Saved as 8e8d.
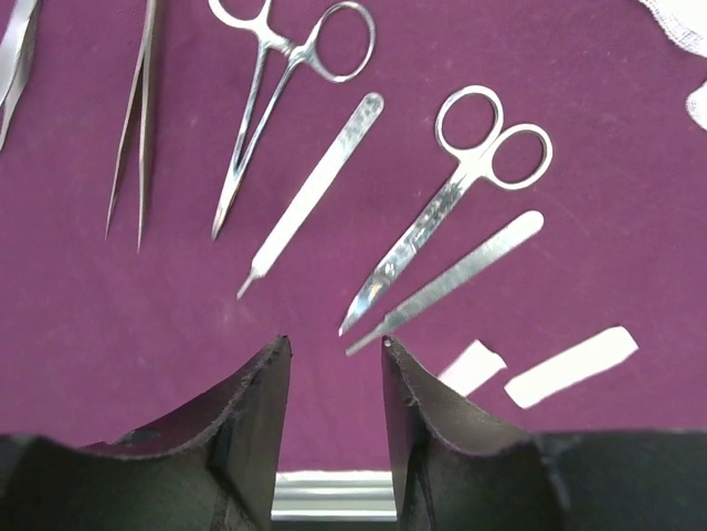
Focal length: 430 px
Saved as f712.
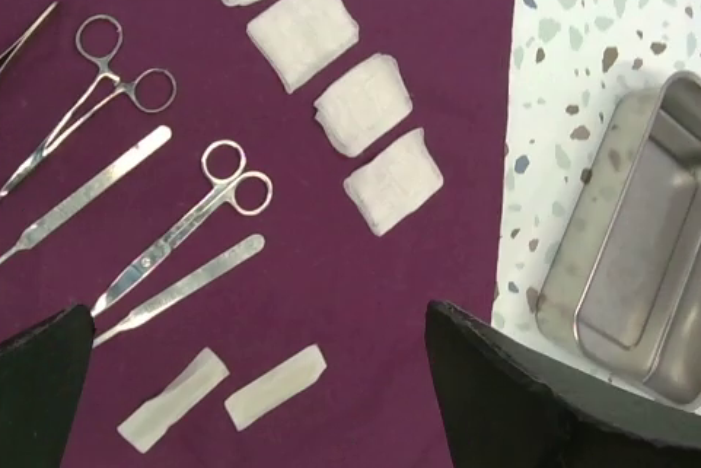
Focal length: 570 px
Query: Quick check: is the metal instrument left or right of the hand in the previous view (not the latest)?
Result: Right.
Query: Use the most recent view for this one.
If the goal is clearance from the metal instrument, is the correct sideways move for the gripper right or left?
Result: Right.
